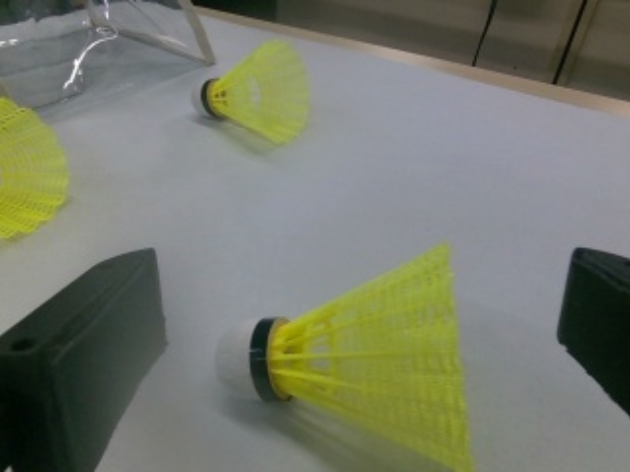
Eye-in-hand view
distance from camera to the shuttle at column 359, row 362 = 0.11 meters
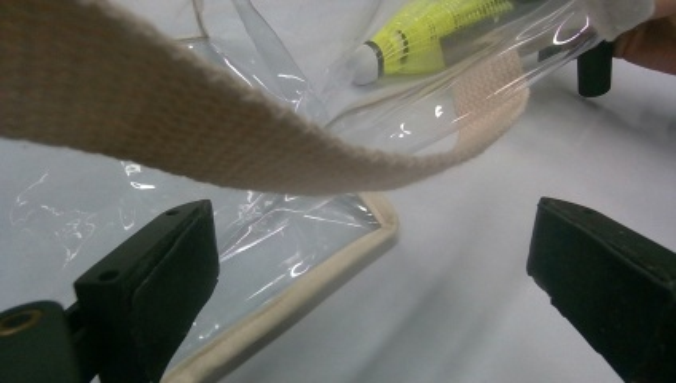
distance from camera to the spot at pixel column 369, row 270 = 0.17 meters
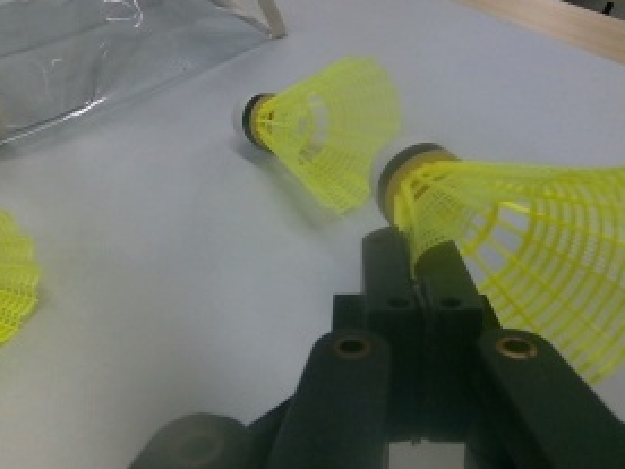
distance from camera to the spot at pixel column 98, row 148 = 0.27 meters
